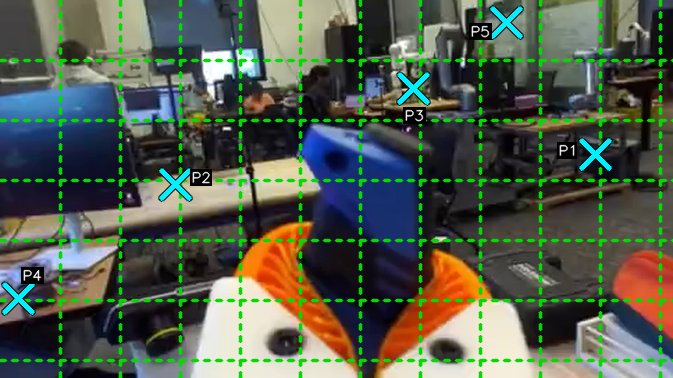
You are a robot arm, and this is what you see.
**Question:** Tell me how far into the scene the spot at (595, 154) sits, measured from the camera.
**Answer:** About 14.6 ft

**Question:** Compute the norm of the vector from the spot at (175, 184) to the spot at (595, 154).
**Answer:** About 12.3 ft

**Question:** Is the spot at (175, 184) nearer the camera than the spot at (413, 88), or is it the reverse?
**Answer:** The spot at (175, 184)

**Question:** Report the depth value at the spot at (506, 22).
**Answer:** About 16.1 ft

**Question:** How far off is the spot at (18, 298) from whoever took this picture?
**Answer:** About 4.1 ft

